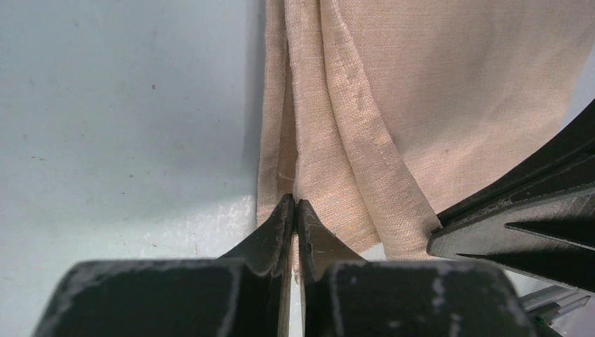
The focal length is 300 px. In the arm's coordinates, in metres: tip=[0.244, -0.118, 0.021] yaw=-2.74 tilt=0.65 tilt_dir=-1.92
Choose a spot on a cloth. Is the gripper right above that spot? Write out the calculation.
Cloth: at (418, 87)
Where the gripper would land: (284, 194)
Gap right in the image ≈ 0.084 m
Gap up in the image ≈ 0.049 m
Image right, in the arm's axes = (cos(yaw), sin(yaw)) = (cos(-2.74), sin(-2.74)) = (-0.920, -0.391)
Image up, in the arm's axes = (-sin(yaw), cos(yaw)) = (0.391, -0.920)
Move = gap right × image right + gap up × image up = 0.084 × (-0.920, -0.391) + 0.049 × (0.391, -0.920) = (-0.058, -0.078) m
New position = tip + move = (0.244, -0.118) + (-0.058, -0.078) = (0.186, -0.196) m
Length of the move = √((-0.058)² + (-0.078)²) = 0.097 m
Lined up (within 0.02 m)? 0.097 ≥ 0.02, so no
